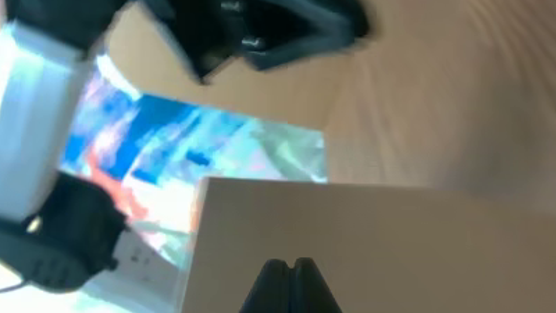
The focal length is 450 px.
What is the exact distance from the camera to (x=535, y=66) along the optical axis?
337mm

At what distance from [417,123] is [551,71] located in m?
0.213

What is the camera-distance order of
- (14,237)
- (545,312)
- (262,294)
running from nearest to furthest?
(262,294), (545,312), (14,237)

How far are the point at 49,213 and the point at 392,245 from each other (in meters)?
0.333

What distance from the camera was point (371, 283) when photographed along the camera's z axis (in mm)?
155

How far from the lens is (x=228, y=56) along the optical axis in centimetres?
23.7

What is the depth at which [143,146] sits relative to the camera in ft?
4.001

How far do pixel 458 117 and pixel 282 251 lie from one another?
33.6cm

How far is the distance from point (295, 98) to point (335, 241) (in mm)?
863

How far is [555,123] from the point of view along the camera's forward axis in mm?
309

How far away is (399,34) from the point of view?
643 mm

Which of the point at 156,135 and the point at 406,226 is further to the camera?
the point at 156,135

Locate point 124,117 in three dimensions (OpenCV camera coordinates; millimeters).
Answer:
(-407, -104, 1198)

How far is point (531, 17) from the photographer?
13.83 inches

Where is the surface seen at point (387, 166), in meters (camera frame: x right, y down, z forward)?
(0.146, 0.012, 0.603)

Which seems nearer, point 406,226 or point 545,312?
point 545,312

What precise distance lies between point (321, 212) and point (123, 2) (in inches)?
7.24

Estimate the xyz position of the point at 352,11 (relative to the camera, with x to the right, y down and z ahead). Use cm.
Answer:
(2.7, -5.3, 16.1)

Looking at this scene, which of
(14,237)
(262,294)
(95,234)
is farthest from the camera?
(95,234)

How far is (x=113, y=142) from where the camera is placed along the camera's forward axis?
1.219 m

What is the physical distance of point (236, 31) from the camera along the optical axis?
0.217 metres

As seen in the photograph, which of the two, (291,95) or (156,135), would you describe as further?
(156,135)

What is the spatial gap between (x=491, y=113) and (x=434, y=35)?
17.4cm
